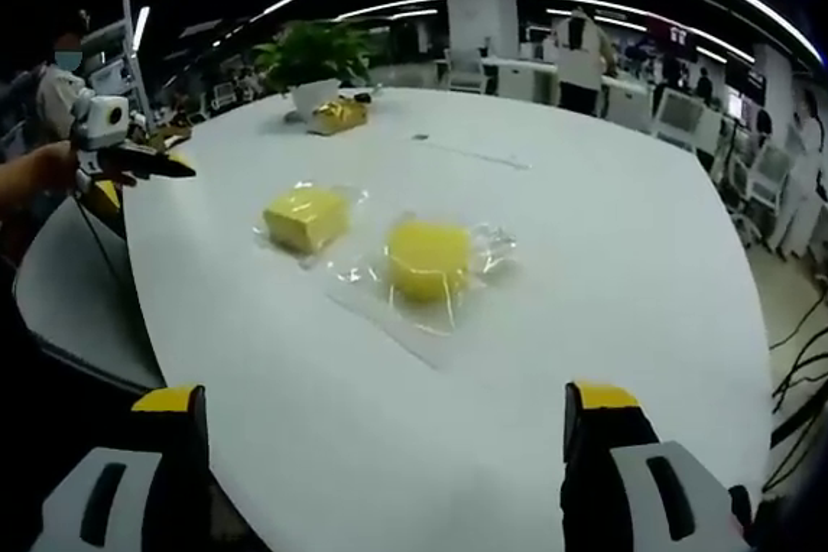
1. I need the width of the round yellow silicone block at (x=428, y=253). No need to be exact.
around 67 millimetres
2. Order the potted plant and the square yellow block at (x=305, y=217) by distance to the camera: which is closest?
the square yellow block
